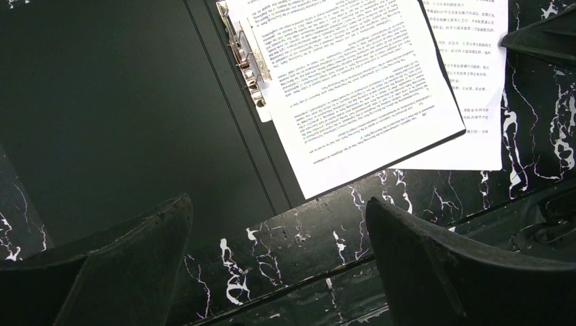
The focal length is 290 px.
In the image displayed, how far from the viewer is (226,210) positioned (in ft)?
1.09

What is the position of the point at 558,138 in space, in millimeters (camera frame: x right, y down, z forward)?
(355, -36, 374)

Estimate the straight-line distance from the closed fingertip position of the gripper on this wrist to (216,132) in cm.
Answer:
19.7

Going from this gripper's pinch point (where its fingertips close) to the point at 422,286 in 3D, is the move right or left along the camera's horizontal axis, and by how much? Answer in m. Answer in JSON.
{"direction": "right", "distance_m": 0.046}

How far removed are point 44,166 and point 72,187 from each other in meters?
0.04

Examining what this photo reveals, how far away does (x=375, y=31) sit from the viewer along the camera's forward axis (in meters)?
0.33

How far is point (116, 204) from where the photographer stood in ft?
1.05

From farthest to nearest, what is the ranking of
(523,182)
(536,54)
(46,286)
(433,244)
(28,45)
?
1. (523,182)
2. (536,54)
3. (28,45)
4. (433,244)
5. (46,286)

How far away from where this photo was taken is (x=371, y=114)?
34.0 centimetres

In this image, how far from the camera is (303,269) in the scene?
0.35 meters

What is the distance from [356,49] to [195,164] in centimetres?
22.3

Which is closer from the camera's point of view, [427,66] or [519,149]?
[427,66]

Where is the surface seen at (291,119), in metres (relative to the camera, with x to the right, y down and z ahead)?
(0.010, -0.052, 0.331)

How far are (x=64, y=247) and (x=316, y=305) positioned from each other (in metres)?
0.33

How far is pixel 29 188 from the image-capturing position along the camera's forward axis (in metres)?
0.31

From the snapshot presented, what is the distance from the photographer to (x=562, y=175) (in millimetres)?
379

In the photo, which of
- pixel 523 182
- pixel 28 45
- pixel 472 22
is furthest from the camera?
pixel 523 182

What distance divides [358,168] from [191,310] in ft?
0.84

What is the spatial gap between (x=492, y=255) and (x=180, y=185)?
11.89 inches

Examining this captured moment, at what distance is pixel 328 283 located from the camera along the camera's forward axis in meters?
0.36

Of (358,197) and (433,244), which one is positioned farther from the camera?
(358,197)

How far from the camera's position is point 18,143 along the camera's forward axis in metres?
0.30

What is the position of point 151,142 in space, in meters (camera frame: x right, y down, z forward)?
(-0.142, -0.025, 0.318)

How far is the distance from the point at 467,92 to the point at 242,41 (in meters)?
0.28

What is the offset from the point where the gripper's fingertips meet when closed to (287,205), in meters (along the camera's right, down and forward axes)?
(0.008, 0.028, 0.191)

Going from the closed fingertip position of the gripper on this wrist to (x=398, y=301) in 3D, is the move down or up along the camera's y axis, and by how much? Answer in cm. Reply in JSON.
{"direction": "down", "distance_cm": 3.3}
